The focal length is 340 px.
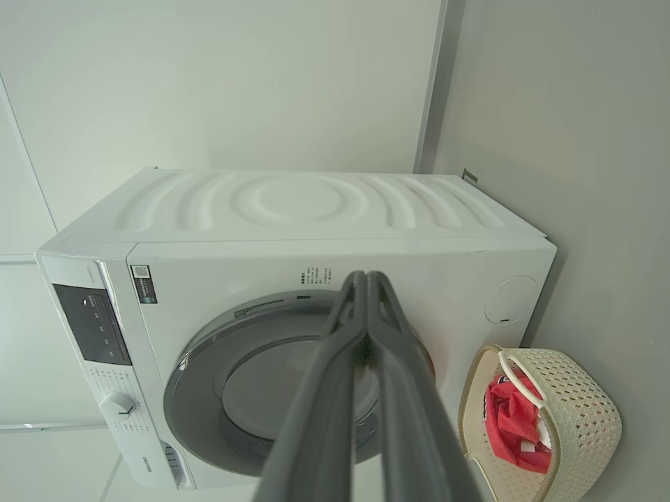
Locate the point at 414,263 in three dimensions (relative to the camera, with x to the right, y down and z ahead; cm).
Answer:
(12.3, 2.0, 52.7)

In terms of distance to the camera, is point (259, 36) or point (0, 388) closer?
point (259, 36)

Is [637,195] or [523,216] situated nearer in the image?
[637,195]

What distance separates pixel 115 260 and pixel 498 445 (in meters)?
0.679

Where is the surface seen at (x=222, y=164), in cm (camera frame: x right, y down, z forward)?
(-31.1, -23.8, 97.8)

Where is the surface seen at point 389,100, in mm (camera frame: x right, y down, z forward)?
(146, -410, 953)

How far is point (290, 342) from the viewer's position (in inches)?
22.07

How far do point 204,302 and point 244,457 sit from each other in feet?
1.107

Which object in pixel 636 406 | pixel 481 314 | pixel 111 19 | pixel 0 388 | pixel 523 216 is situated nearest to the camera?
pixel 636 406

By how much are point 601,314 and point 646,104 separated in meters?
0.296

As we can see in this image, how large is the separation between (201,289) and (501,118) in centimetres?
73.9

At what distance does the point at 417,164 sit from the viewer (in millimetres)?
1036

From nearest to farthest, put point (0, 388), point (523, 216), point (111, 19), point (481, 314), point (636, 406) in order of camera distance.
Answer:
point (636, 406)
point (481, 314)
point (523, 216)
point (111, 19)
point (0, 388)

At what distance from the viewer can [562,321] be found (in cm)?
55.4

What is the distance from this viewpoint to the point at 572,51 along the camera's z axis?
58.0 centimetres

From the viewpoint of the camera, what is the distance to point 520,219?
2.117 feet

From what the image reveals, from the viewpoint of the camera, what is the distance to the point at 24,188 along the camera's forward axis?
96.8cm

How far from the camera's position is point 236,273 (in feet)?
1.743

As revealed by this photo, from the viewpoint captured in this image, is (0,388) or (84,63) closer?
(84,63)

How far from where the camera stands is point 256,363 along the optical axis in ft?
1.888

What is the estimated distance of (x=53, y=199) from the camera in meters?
0.982

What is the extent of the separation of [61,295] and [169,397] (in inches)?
9.23

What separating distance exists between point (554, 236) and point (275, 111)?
727 millimetres
